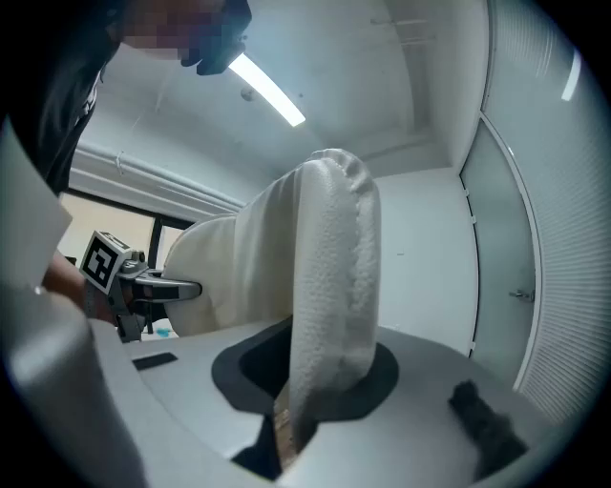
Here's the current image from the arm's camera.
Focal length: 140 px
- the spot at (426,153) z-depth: 1.682 m
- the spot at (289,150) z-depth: 2.598 m
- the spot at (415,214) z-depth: 1.581 m
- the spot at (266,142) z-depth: 2.355 m
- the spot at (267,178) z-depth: 3.015 m
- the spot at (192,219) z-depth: 1.788 m
